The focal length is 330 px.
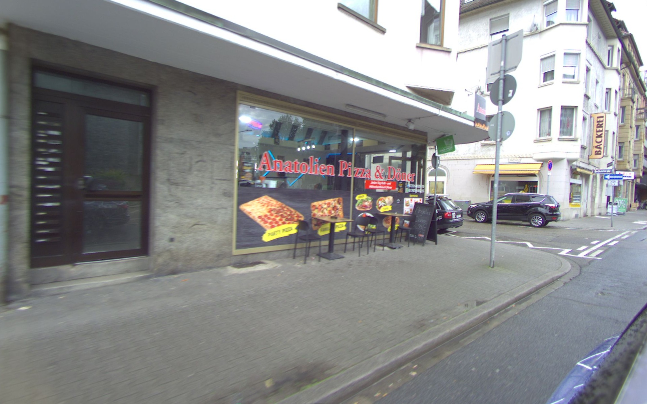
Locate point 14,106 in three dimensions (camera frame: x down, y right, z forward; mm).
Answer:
(-989, -3435, 3768)

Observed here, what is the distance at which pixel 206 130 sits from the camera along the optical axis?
5253 mm

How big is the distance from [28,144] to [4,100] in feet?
1.81

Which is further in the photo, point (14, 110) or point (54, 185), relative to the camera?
point (54, 185)

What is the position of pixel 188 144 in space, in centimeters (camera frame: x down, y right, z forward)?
(-79, -199, 511)

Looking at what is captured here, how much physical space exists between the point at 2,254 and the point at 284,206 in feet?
12.7

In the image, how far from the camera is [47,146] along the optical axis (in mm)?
4239

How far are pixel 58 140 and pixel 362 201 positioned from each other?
554 centimetres

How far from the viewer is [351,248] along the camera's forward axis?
24.3 feet

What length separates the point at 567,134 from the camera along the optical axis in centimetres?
1966

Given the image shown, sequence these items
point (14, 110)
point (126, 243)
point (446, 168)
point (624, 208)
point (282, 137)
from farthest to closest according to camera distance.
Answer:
point (624, 208)
point (446, 168)
point (282, 137)
point (126, 243)
point (14, 110)

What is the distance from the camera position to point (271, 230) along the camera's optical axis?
6.14 m

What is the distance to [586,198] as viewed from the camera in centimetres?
2263

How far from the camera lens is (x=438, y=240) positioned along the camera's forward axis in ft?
28.7

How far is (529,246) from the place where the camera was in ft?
33.8

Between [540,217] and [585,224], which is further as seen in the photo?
[585,224]

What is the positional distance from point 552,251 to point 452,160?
54.3 feet

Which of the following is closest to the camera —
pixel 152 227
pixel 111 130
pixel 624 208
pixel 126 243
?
pixel 111 130

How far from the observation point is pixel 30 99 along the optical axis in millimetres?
3851

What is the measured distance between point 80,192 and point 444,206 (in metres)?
12.3

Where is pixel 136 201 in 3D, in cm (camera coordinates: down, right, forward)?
(4, -269, 494)

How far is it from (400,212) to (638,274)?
4.93 meters

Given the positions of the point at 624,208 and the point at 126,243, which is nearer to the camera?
the point at 126,243
